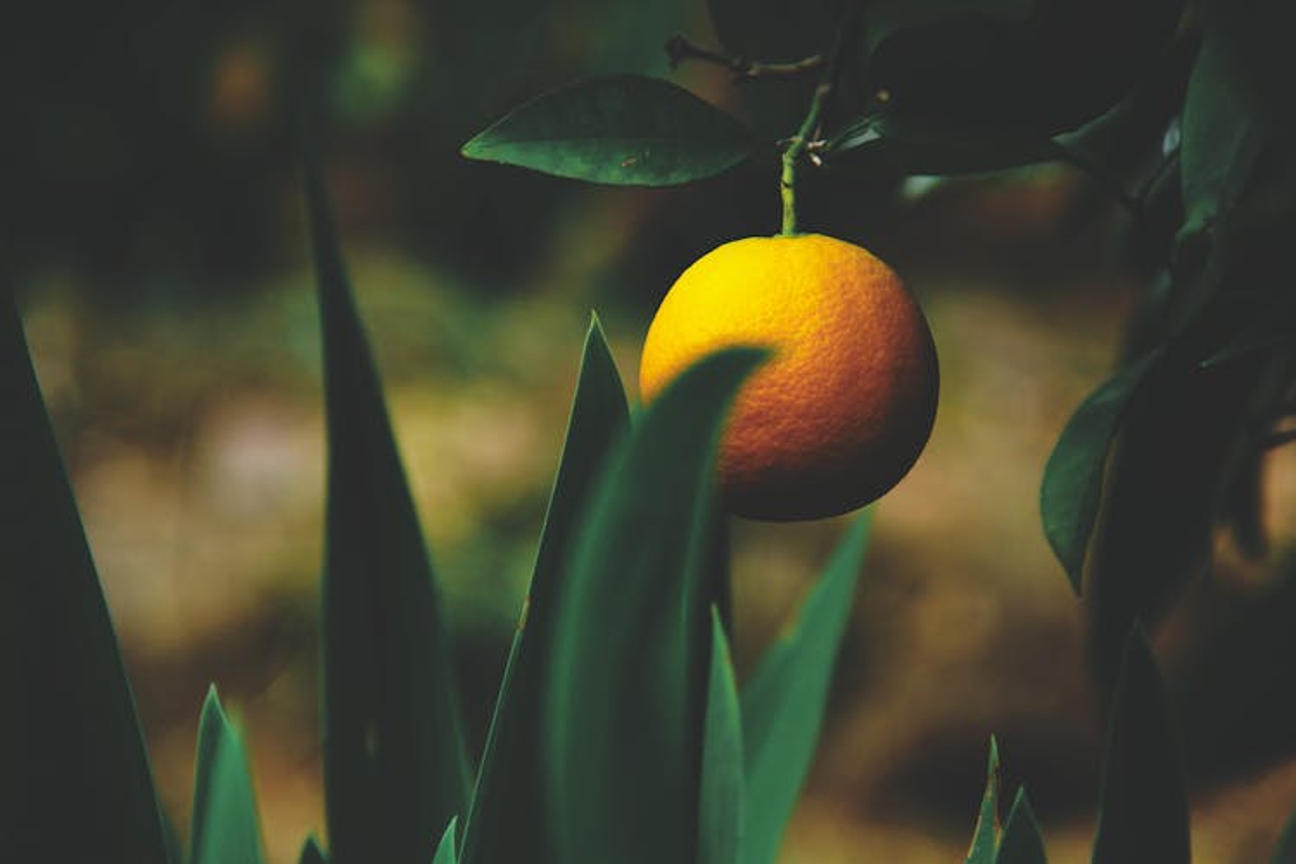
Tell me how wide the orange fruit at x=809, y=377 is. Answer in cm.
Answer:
6.8 centimeters.
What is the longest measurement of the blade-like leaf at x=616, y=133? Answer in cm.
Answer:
6.6 centimeters.
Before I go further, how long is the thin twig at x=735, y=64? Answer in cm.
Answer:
3.8 centimeters.
